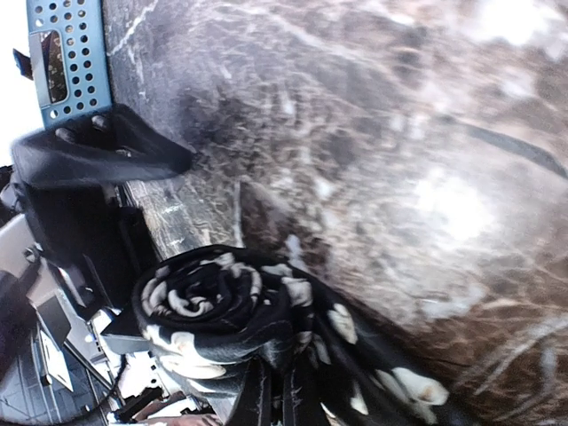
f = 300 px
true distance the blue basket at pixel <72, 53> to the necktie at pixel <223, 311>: 325 mm
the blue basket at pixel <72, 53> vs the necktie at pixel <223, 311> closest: The necktie
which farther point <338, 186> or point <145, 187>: Point <145, 187>
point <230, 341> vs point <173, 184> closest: Point <230, 341>
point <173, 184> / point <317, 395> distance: 147 mm
